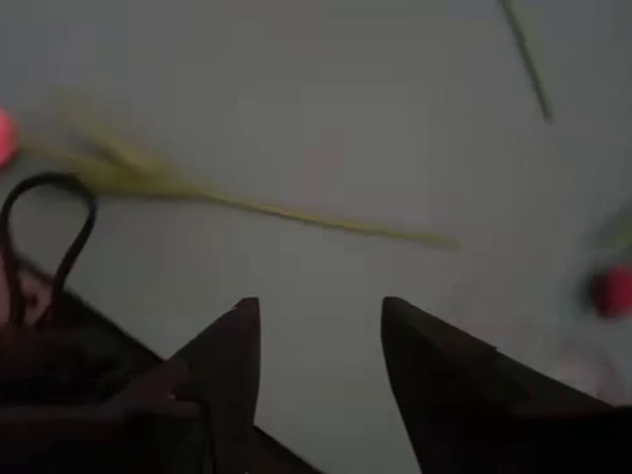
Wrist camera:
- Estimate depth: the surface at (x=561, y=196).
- 0.36 m
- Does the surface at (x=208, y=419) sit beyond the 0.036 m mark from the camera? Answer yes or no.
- Yes
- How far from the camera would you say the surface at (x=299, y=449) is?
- 0.29 m
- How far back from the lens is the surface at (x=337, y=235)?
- 0.30 m
